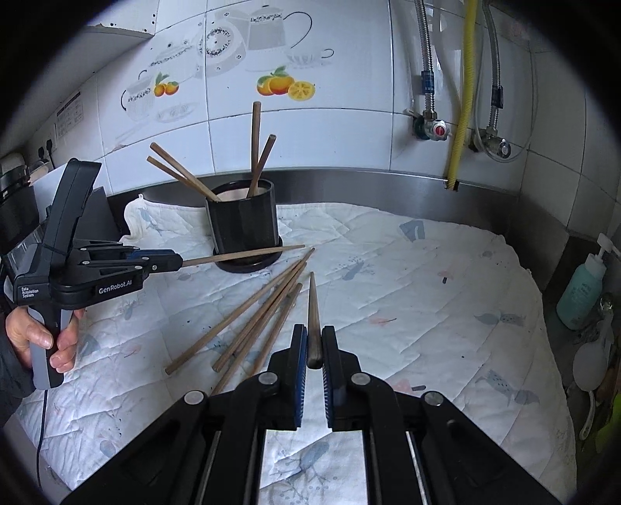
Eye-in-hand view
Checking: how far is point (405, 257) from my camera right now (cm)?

It's roughly 35.7 centimetres from the lens.

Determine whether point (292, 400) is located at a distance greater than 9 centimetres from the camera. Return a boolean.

False

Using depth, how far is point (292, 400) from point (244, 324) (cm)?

I get 20.3 centimetres.

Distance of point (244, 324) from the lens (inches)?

About 10.2 inches.

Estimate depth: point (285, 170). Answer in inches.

Roughly 15.1 inches from the viewpoint.

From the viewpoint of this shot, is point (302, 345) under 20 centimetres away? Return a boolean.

True

